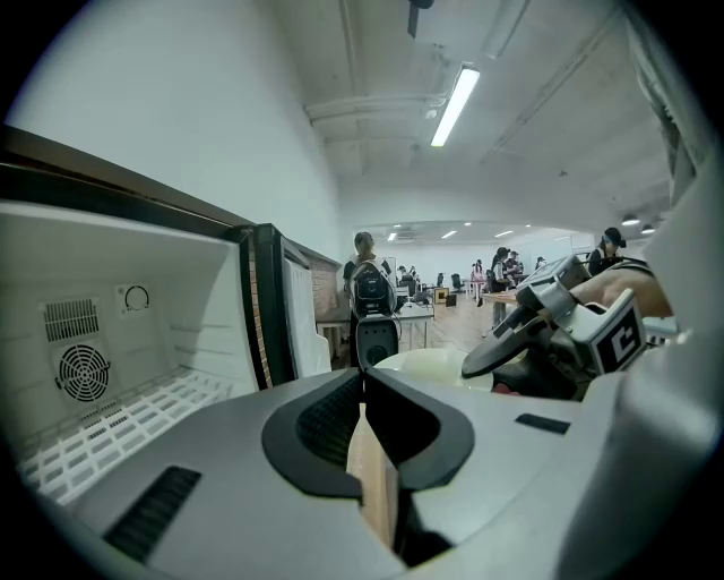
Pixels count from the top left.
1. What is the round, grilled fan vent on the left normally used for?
It is normally used to let air circulate.
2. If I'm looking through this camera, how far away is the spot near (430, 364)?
0.20 meters
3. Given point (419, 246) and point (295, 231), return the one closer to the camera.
point (295, 231)
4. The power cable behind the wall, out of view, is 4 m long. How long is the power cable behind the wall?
4 m
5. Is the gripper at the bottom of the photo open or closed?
Almost fully closed
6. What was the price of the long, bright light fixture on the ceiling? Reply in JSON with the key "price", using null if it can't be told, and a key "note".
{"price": null, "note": "The photo doesn't show what the light fixture cost."}
